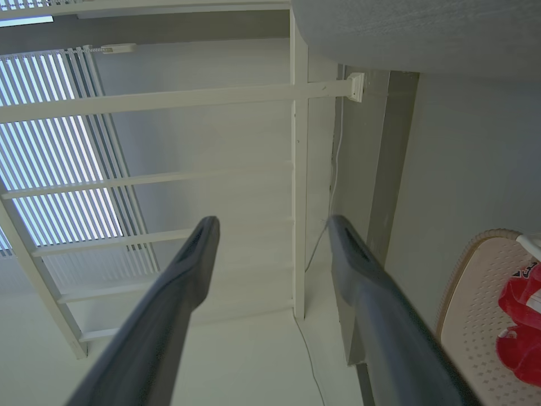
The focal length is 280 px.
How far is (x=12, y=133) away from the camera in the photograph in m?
0.780

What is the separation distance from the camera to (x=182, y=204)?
105.9cm

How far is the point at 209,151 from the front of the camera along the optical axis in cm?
98.4

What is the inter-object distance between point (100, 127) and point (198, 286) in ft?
3.121

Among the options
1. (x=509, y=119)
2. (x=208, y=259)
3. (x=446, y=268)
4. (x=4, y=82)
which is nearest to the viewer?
(x=208, y=259)

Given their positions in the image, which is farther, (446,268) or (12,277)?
(12,277)

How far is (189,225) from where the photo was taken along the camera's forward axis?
1104 millimetres

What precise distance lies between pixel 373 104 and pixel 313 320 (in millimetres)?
882

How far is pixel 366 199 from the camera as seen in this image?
803 mm

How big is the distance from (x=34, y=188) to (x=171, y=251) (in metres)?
0.500

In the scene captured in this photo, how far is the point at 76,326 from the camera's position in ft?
3.345

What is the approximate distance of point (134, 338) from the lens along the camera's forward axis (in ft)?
0.195

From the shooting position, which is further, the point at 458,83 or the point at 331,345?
the point at 331,345

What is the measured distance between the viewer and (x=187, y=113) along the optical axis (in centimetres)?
89.2

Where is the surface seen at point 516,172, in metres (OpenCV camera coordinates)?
(0.365, -0.045, 0.407)

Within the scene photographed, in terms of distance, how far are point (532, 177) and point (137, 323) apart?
51.9 cm

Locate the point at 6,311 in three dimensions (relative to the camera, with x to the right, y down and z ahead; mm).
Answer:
(-1079, 445, 1056)
